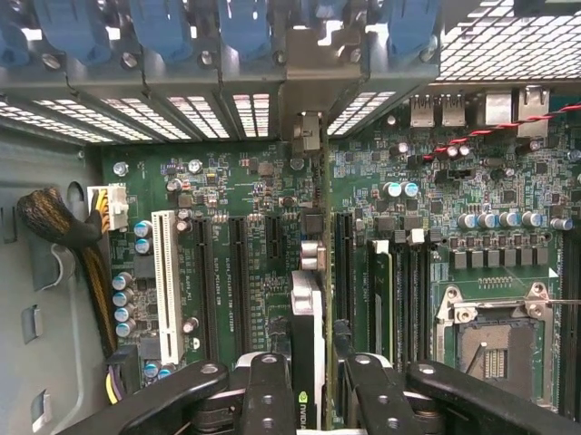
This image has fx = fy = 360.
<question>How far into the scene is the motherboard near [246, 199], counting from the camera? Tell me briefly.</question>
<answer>The depth at the motherboard near [246, 199] is 0.208 m.</answer>
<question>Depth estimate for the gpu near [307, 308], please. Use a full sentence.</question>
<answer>Relative to the camera, the gpu near [307, 308] sits at a depth of 0.133 m.</answer>
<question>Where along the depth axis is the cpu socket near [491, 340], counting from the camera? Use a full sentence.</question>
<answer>In this image, the depth of the cpu socket near [491, 340] is roughly 0.221 m.</answer>
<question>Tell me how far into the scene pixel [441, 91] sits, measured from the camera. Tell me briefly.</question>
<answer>The range from the camera to pixel [441, 91] is 0.186 m.</answer>
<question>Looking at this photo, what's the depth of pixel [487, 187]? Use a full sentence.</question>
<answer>From the viewpoint of this photo, pixel [487, 187] is 0.216 m away.</answer>
